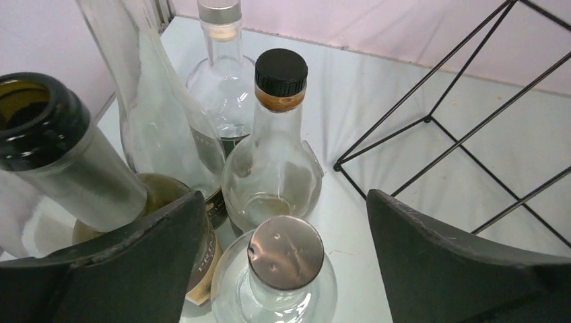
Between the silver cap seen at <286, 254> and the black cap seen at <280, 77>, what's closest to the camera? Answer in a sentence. Comparing how far the silver cap seen at <286, 254> and the black cap seen at <280, 77> are from the camera, the nearer is the silver cap.
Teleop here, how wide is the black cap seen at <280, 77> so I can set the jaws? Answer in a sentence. The span of the black cap seen at <280, 77> from edge to edge is 2.7 cm.
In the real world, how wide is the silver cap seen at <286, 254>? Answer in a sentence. To grasp the silver cap seen at <286, 254>, the gripper must open about 3.1 cm.
